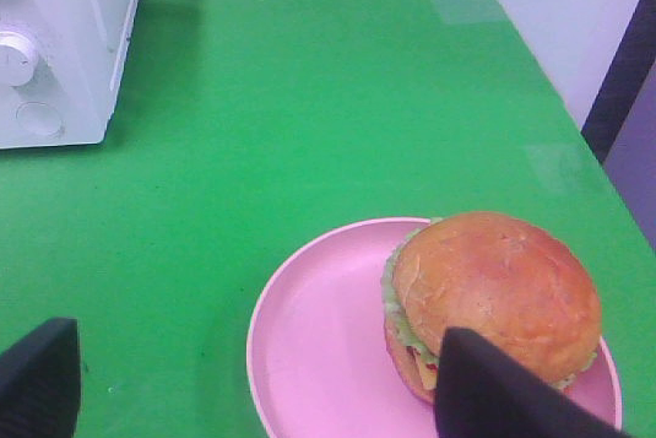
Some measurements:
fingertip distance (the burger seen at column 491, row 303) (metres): 0.221
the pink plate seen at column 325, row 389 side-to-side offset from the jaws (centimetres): 4.2 right
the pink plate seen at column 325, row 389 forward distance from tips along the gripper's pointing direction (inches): 8.4
